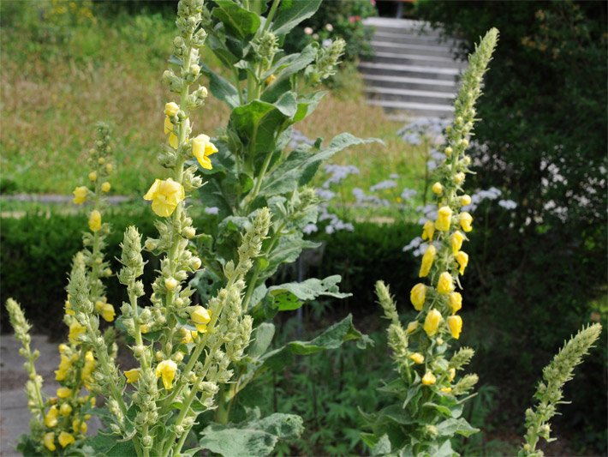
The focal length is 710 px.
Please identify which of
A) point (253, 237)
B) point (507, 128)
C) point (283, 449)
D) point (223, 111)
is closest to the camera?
point (253, 237)

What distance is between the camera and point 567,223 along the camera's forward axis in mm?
4301

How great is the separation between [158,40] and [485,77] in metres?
8.61

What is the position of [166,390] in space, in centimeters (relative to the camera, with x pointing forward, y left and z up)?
(149, 29, -34)

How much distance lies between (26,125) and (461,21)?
21.2 feet

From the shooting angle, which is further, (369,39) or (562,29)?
(369,39)

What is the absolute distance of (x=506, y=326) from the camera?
178 inches

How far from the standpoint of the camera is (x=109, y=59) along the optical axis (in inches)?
461

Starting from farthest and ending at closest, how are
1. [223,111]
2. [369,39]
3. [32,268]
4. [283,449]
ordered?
[369,39], [223,111], [32,268], [283,449]

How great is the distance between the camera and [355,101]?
1215cm

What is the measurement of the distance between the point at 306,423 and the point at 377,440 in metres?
2.05

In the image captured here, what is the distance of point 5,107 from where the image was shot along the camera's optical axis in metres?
9.88

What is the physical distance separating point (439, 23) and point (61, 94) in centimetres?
648

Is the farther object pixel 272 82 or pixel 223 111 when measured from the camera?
pixel 223 111

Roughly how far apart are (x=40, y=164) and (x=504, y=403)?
632 cm

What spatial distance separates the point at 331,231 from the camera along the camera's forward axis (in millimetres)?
4922

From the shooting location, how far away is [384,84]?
1313 centimetres

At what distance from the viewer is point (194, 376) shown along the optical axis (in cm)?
143

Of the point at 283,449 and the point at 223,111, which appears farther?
the point at 223,111

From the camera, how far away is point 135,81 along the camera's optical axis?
36.4 ft

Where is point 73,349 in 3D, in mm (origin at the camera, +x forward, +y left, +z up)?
(2275, 742, -388)

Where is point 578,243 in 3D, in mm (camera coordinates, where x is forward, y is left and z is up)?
(4441, -1722, -97)

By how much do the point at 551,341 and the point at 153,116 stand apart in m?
7.32
